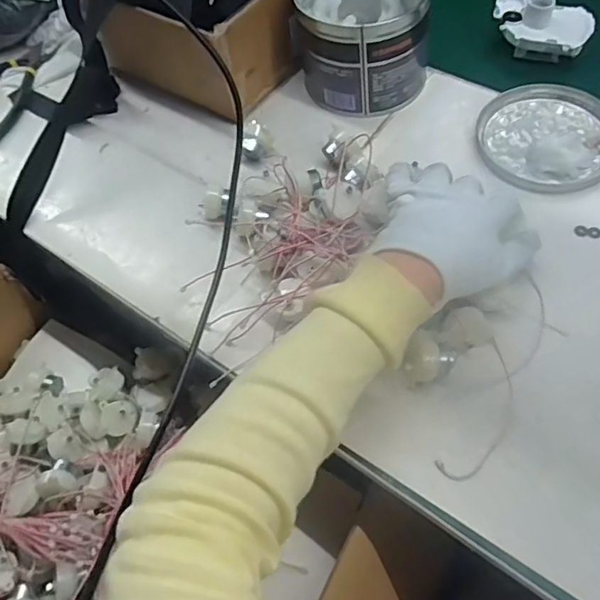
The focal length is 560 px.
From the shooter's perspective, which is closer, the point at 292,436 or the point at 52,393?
the point at 292,436

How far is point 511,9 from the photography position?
555mm

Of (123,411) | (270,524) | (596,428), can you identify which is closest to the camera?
(270,524)

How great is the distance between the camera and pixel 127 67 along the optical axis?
24.62 inches

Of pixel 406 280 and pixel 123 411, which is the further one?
pixel 123 411

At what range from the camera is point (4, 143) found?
59.6 cm

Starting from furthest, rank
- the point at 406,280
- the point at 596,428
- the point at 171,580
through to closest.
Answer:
the point at 596,428, the point at 406,280, the point at 171,580

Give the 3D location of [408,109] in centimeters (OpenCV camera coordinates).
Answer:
(10.8, -18.9, 54.0)

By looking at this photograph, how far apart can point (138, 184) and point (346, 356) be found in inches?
12.77

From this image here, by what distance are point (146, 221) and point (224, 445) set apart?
0.925 ft

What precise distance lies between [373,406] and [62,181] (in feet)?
1.230

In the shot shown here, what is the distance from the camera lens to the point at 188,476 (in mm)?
292

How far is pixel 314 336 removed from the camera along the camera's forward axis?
1.031ft

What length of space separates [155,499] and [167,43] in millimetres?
459

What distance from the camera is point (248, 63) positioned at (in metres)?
0.526

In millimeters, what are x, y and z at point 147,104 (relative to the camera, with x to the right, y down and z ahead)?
(-161, -209, 598)

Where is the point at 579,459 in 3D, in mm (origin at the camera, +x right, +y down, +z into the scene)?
(187, 106, 367)

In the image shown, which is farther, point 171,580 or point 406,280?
point 406,280

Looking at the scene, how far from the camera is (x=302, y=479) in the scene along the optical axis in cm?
31.0

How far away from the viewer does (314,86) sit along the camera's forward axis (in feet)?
1.818

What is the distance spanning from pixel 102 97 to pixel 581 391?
52.4 cm

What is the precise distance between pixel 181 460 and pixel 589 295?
0.321 meters

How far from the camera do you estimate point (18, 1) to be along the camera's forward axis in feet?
2.049
